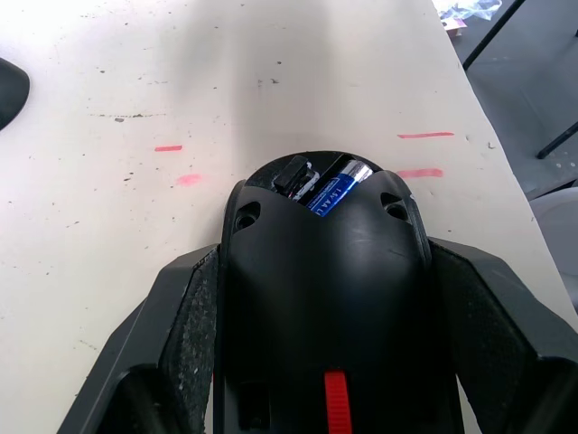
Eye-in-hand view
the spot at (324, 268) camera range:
8.3 centimetres
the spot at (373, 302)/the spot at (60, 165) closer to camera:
the spot at (373, 302)
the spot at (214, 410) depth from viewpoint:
7.5 centimetres
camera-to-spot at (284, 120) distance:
15.0 centimetres
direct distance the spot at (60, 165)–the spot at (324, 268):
12.0 centimetres
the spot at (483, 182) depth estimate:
13.0 centimetres
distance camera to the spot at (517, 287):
6.4 centimetres
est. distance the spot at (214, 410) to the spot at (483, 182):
11.6 centimetres
